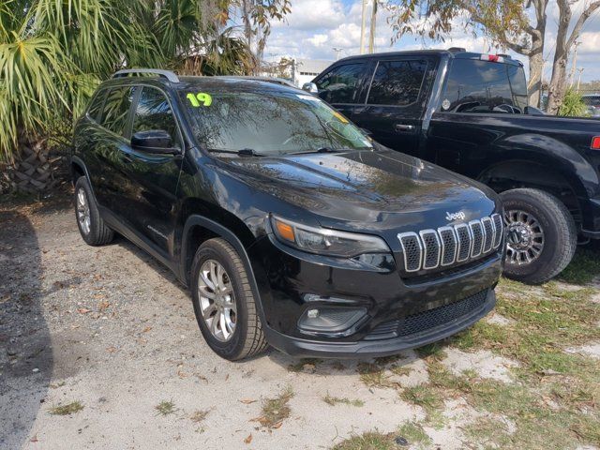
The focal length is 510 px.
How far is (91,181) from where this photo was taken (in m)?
5.04

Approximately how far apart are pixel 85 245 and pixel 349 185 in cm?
366

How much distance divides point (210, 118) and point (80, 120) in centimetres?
253

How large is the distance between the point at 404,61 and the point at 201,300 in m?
3.64

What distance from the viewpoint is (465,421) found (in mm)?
2768

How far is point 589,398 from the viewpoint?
2.96 meters

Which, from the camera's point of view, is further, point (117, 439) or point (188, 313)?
point (188, 313)

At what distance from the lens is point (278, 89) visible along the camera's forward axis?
440 cm

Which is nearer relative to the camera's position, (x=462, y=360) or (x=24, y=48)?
(x=462, y=360)

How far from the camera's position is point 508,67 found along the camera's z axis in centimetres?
568

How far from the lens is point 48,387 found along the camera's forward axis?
3.02m

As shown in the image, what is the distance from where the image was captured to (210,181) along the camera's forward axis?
3162mm

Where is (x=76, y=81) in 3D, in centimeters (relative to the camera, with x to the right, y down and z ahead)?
(-279, -180, 631)

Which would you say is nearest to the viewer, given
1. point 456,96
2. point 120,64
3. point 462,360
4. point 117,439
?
point 117,439

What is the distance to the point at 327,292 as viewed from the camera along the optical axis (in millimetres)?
2604

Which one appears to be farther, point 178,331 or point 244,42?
point 244,42

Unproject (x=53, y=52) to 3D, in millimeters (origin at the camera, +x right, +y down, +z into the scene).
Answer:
(-2878, -2023, 5910)

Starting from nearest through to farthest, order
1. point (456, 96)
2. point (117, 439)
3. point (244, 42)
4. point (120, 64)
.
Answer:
point (117, 439)
point (456, 96)
point (120, 64)
point (244, 42)

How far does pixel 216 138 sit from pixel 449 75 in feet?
9.23

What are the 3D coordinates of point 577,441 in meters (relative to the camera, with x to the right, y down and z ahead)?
(1.44, 1.12, 2.62)

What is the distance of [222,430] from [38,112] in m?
4.79

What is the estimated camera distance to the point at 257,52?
8484mm

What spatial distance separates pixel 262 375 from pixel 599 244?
4.14 metres
